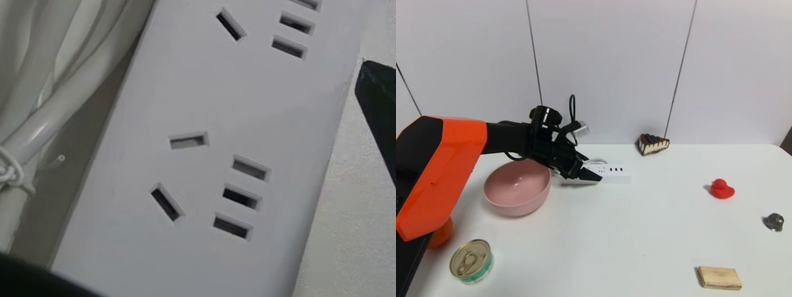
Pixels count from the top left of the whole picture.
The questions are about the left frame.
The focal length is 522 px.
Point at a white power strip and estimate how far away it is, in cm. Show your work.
Position in the image: (224, 82)
Edges: (143, 32), (347, 88)
Apparent size = sqrt((347 - 143)^2 + (88 - 32)^2) = 212 px
Physical size ≈ 4.7 cm
Depth = focal length * physical size / apparent size = 522 * 4.7 / 212 = 11.6 cm
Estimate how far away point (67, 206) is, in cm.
13.3
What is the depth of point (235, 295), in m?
0.101
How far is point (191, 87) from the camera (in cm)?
10.9
